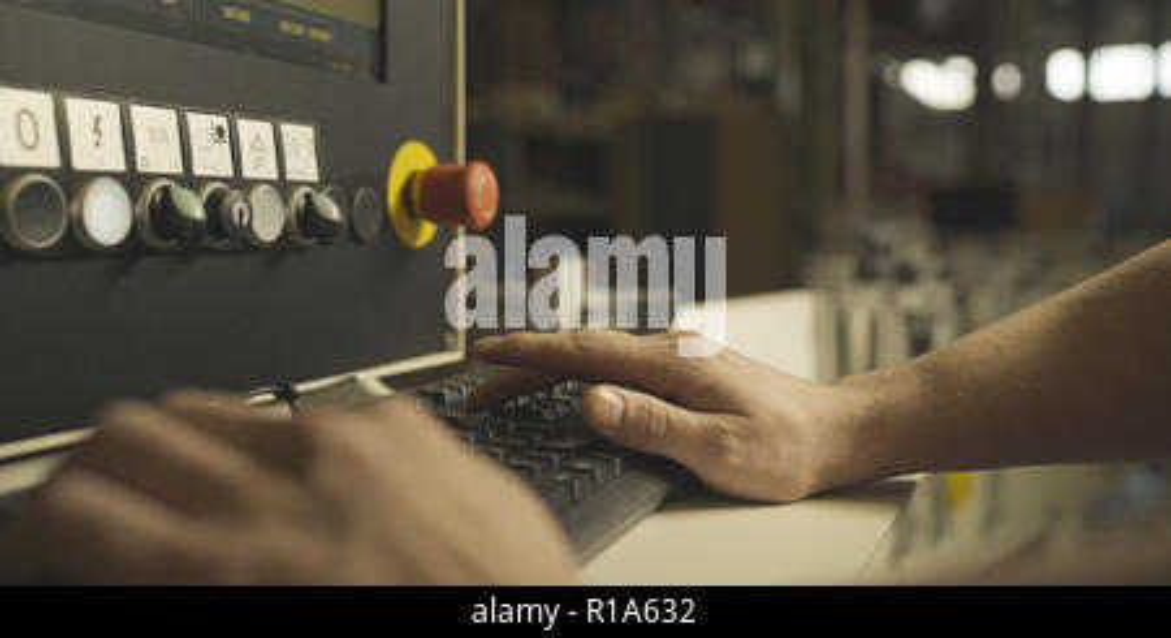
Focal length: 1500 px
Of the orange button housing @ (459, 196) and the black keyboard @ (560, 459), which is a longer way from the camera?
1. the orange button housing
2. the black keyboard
1
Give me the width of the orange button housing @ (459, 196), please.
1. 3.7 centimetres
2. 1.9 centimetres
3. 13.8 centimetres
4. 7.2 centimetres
1
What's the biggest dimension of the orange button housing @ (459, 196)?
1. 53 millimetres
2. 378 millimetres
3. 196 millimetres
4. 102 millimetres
1
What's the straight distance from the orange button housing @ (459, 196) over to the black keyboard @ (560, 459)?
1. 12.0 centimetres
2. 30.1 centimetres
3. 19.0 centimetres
2
